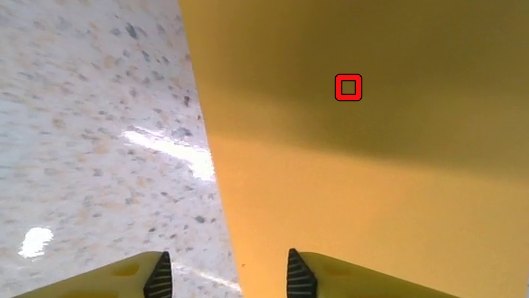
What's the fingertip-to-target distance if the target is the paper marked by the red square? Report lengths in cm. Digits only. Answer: 6.3
